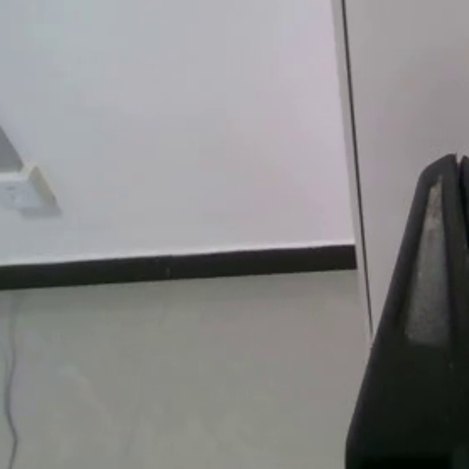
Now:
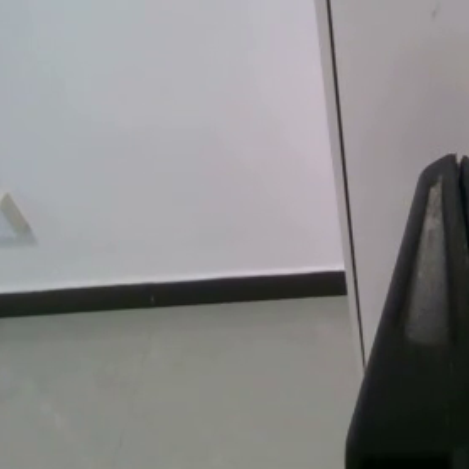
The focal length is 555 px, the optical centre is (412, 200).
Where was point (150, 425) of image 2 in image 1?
[170, 387]
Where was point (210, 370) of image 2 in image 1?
[225, 337]
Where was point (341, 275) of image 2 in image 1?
[352, 250]
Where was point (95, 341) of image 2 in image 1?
[116, 310]
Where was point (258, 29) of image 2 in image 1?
[274, 8]
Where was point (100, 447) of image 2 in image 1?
[122, 407]
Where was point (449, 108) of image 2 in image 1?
[450, 72]
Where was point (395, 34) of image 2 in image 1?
[401, 1]
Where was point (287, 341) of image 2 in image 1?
[298, 311]
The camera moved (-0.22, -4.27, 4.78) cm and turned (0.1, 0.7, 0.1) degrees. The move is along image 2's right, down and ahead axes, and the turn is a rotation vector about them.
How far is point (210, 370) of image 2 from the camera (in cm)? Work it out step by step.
In image 1: (225, 337)
Lens distortion: small
Without the rotation = (225, 337) rotated by (-0.1, -0.7, -0.1) degrees = (218, 339)
Disparity in y = 339 - 370 = -31 px
Pixels from centre = 339 - 200 = 139 px
Depth = (focal length · move down - pixels from centre · move ahead) / disparity = (555 · (-4.27) - 139 · 4.78) / (-31) = (-2369.85 - 664.42) / (-31) = -3034.27 / (-31) = 97.9 cm
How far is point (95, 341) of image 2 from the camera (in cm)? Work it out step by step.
In image 1: (116, 310)
Lens distortion: small
Without the rotation = (116, 310) rotated by (-0.1, -0.7, -0.1) degrees = (107, 312)
Disparity in y = 312 - 341 = -29 px
Pixels from centre = 312 - 200 = 112 px
Depth = (focal length · move down - pixels from centre · move ahead) / disparity = (555 · (-4.27) - 112 · 4.78) / (-29) = (-2369.85 - 535.36) / (-29) = -2905.21 / (-29) = 100.2 cm
